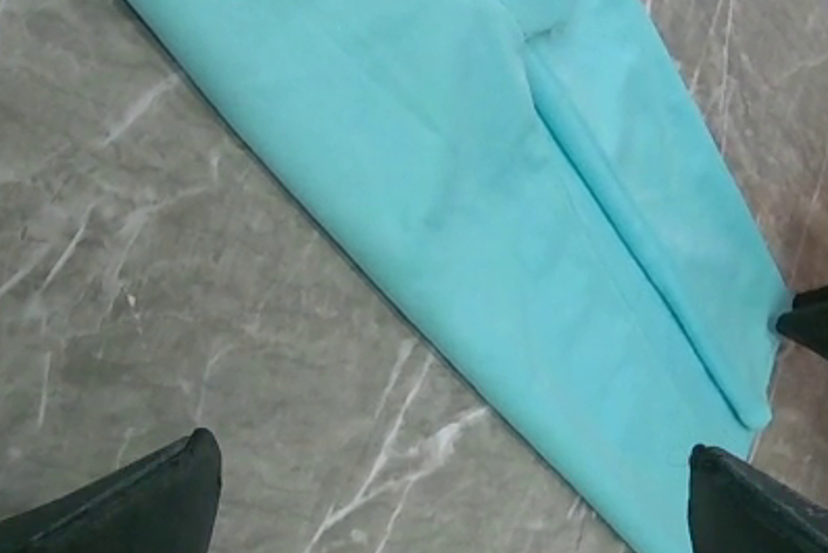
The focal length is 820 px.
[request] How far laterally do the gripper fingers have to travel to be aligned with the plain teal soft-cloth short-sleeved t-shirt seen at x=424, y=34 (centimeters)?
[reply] Approximately 1.9 centimeters left.
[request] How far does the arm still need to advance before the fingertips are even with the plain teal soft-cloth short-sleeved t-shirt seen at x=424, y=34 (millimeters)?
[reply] About 204 millimeters.
